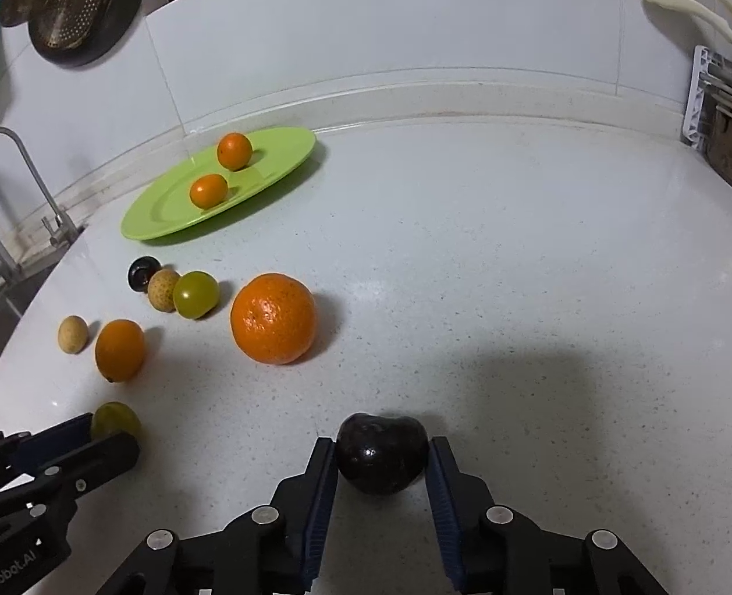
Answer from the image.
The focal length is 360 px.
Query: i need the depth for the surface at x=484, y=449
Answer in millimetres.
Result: 118 mm
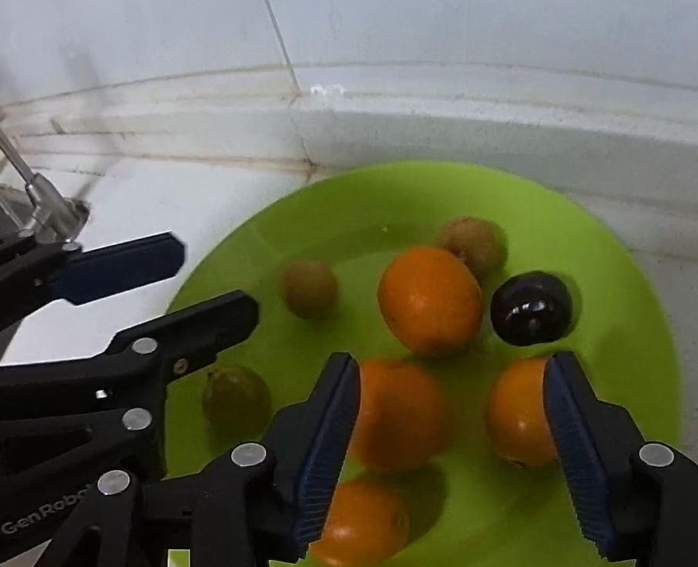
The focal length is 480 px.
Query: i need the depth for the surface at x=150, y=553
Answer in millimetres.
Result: 70 mm
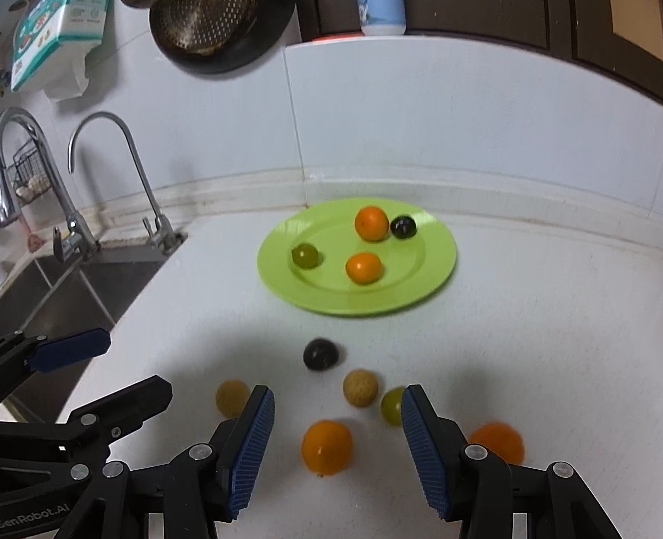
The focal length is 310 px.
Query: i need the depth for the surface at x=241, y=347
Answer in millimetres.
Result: 265 mm
